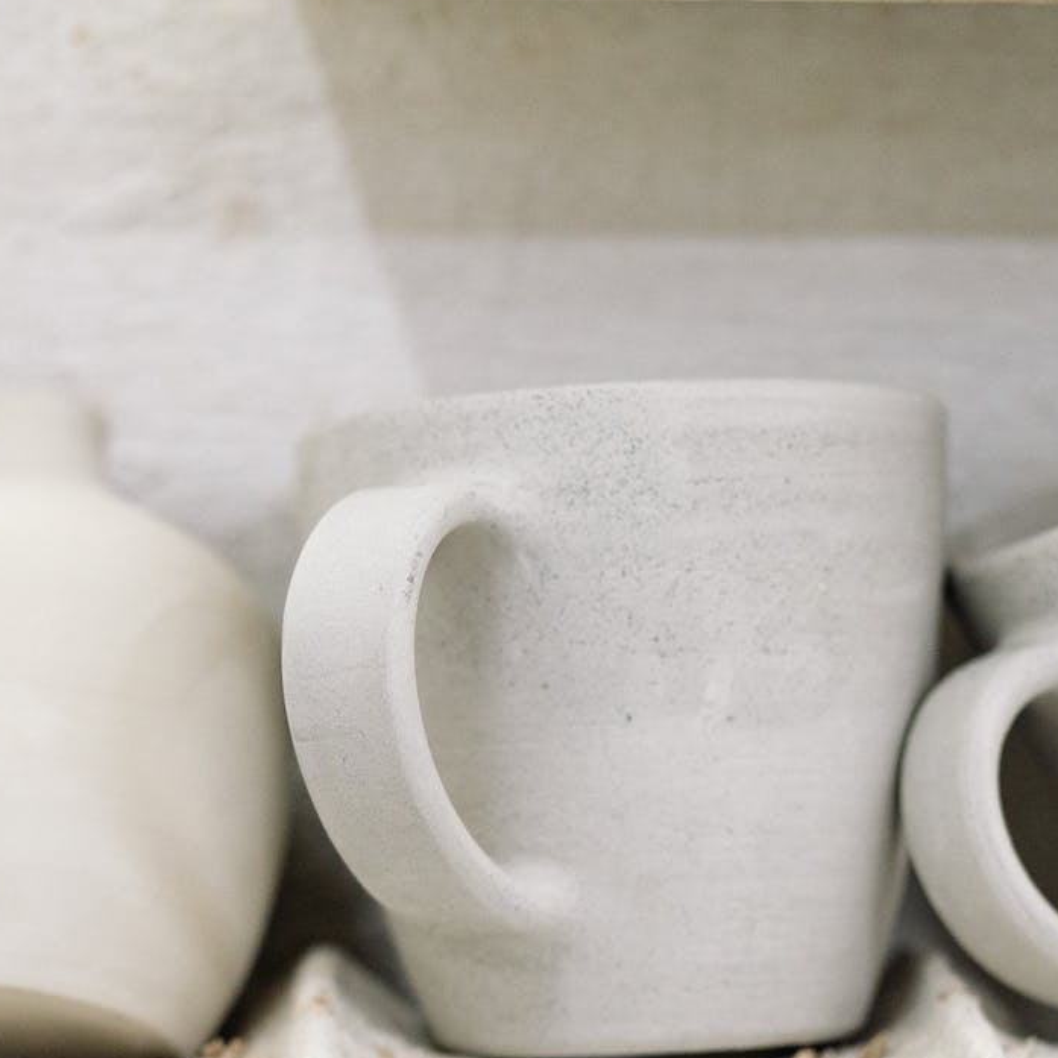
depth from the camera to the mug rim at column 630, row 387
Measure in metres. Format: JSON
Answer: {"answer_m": 0.374}
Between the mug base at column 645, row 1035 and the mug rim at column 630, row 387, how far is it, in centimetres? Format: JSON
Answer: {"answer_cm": 9.2}
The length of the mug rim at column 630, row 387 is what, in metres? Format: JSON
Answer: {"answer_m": 0.089}
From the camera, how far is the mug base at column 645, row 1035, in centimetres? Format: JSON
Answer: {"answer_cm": 40.0}
